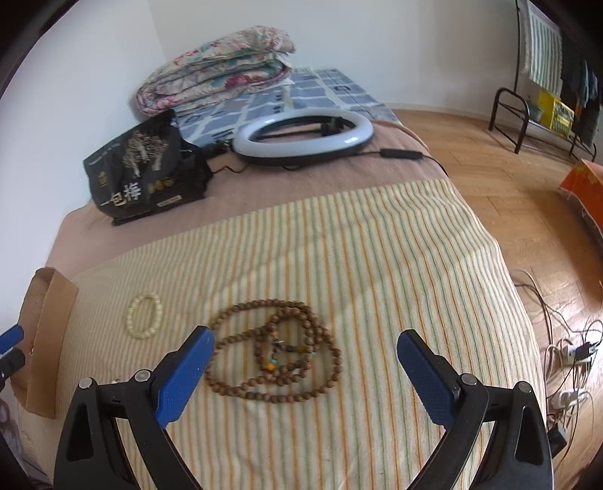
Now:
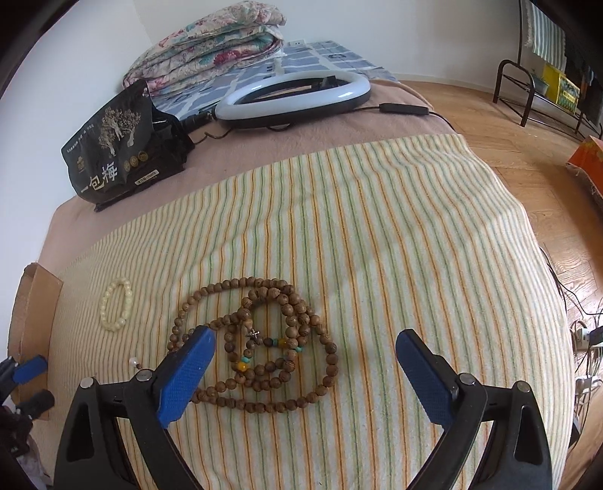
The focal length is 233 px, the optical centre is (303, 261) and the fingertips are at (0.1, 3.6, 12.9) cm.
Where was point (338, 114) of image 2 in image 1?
[343, 157]
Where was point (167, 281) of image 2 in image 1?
[199, 299]
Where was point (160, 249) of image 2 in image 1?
[190, 270]
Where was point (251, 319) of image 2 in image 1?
[277, 331]
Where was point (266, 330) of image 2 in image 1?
[288, 339]
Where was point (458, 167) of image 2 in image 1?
[443, 211]
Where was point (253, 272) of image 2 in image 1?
[276, 295]
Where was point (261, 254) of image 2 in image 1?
[283, 281]
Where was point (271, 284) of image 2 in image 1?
[292, 304]
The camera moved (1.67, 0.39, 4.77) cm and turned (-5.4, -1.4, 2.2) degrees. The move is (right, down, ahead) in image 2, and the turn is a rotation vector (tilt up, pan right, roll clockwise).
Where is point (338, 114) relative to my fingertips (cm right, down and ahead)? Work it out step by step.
In image 1: (343, 157)
Lens distortion: too large to triangulate
Depth ≈ 25.9 cm
Right of the camera ≈ 4.6 cm
Down from the camera ≈ -19.5 cm
Offset = (right, down, depth) − fingertips = (4.6, -19.5, 25.9) − (0.1, 3.6, 12.9) = (4.5, -23.1, 13.0) cm
Between the fingers? no
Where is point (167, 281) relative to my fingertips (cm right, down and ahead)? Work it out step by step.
In image 1: (199, 299)
Lens distortion: too large to triangulate
Depth ≈ 17.3 cm
Right of the camera ≈ -11.5 cm
Down from the camera ≈ 1.7 cm
Offset = (right, down, depth) − fingertips = (-11.5, 1.7, 17.3) − (0.1, 3.6, 12.9) = (-11.6, -1.9, 4.4) cm
Between the fingers? no
